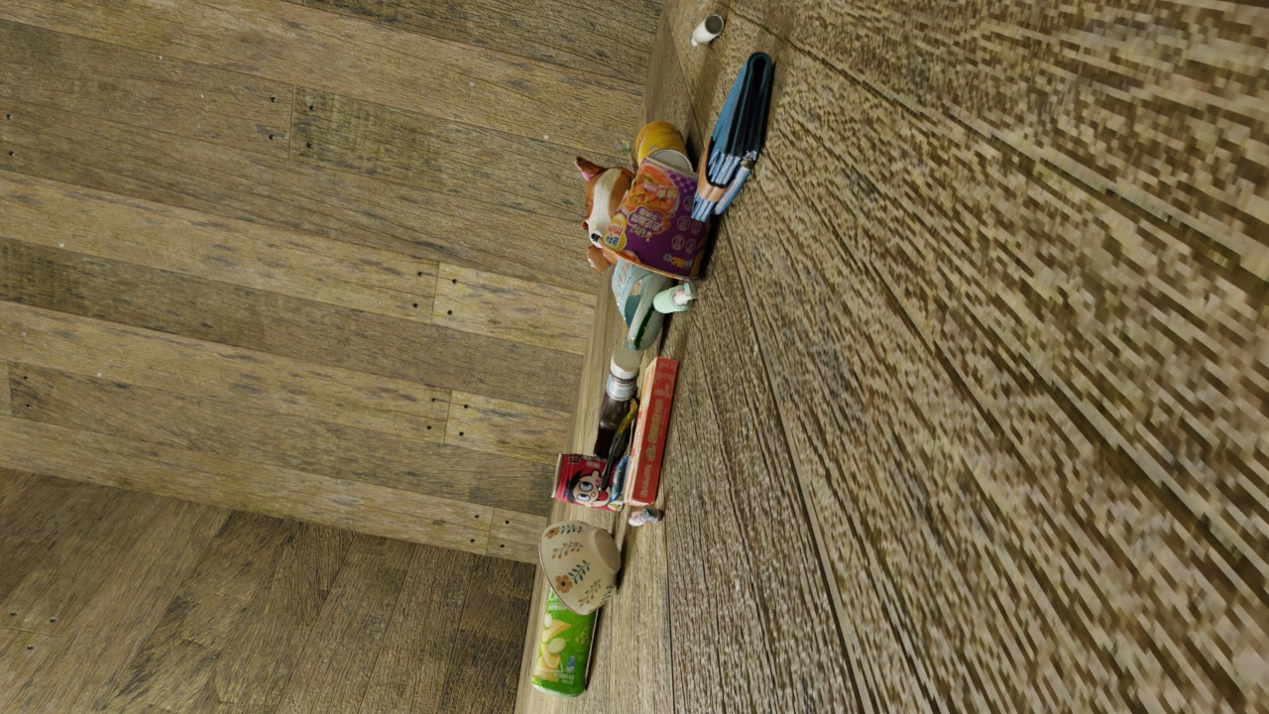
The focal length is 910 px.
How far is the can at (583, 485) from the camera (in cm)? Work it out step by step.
Endpoints: (552, 491), (622, 503)
True size: about 9.4 cm
Size in pixels = sqrt((622 - 552)^2 + (503 - 491)^2) = 71 px
Depth = focal length * true size / size in pixels = 910 * 9.4 / 71 = 120.5 cm
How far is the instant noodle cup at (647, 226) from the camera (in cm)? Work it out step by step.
Endpoints: (599, 239), (699, 273)
True size: about 10.6 cm
Size in pixels = sqrt((699 - 599)^2 + (273 - 239)^2) = 106 px
Depth = focal length * true size / size in pixels = 910 * 10.6 / 106 = 91.0 cm
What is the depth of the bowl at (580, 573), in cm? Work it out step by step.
Endpoints: (580, 521), (580, 615)
True size: about 11.2 cm
Size in pixels = 615 - 521 = 94 px
Depth = focal length * true size / size in pixels = 910 * 11.2 / 94 = 108.4 cm
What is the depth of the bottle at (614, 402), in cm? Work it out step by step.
Endpoints: (626, 346), (605, 458)
True size: about 14.7 cm
Size in pixels = sqrt((626 - 605)^2 + (458 - 346)^2) = 114 px
Depth = focal length * true size / size in pixels = 910 * 14.7 / 114 = 117.3 cm
